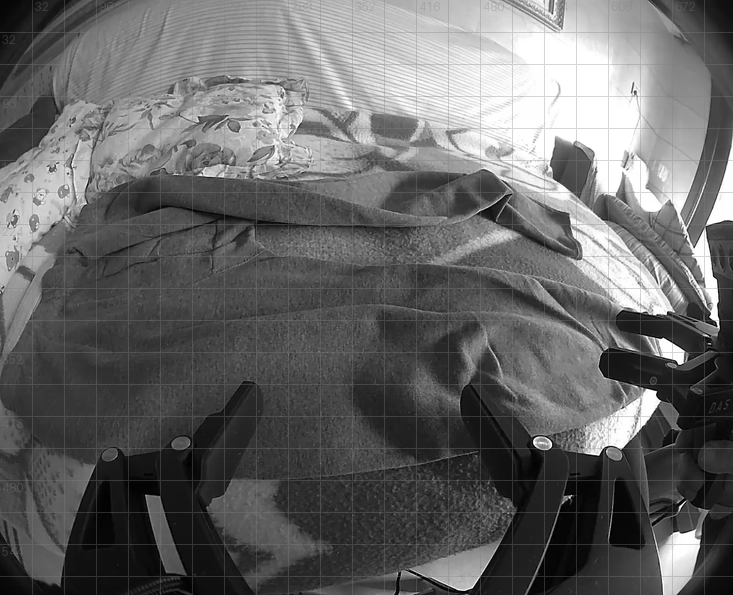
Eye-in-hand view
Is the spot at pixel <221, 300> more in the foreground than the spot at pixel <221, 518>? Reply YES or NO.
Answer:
NO
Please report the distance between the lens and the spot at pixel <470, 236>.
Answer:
Roughly 13.2 inches
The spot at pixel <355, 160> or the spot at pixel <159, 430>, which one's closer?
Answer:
The spot at pixel <159, 430>
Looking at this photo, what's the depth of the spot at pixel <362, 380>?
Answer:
Roughly 7.6 inches
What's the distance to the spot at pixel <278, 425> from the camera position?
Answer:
Roughly 6.7 inches
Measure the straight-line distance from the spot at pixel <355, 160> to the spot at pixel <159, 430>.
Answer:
Roughly 19.1 inches
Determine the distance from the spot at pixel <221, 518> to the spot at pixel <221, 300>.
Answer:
Roughly 6.9 inches
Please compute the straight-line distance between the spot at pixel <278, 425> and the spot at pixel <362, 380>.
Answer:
Roughly 2.6 inches
